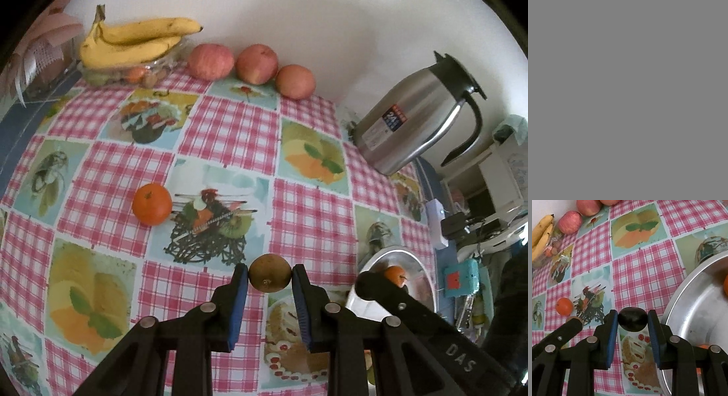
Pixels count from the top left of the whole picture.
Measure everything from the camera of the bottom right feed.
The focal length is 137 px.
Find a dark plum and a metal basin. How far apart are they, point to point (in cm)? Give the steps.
Dark plum: at (632, 318), depth ≈ 11.5 cm
Metal basin: at (709, 315), depth ≈ 15.4 cm
Gap across the image ≈ 10.3 cm
Depth gap = 15.4 - 11.5 = 3.9 cm
Total distance = sqrt(gap across the image^2 + depth gap^2) = sqrt(10.3^2 + 3.9^2) = 11.0 cm
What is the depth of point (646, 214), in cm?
26.6
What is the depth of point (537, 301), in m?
0.370
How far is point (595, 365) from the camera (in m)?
0.063
